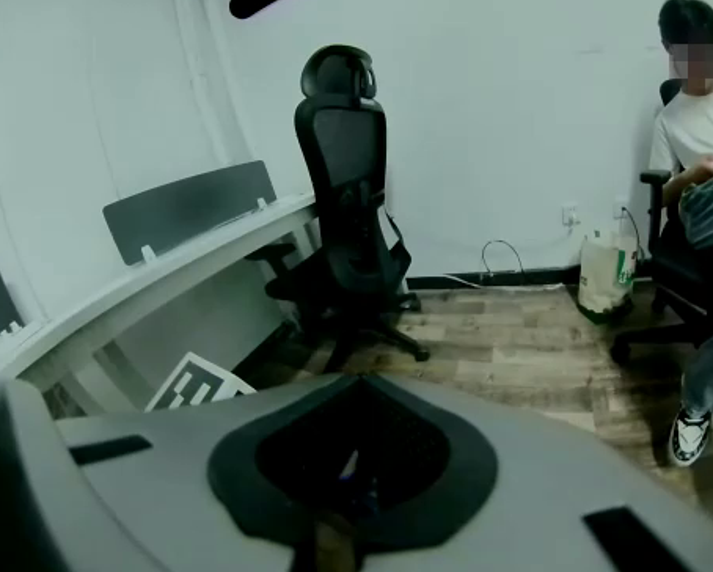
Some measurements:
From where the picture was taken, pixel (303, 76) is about 50 cm away.
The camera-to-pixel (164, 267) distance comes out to 36 cm.
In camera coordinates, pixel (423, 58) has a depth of 74 cm.
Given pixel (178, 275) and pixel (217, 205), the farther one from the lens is pixel (217, 205).
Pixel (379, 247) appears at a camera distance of 80 cm.
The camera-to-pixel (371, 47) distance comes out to 78 cm.
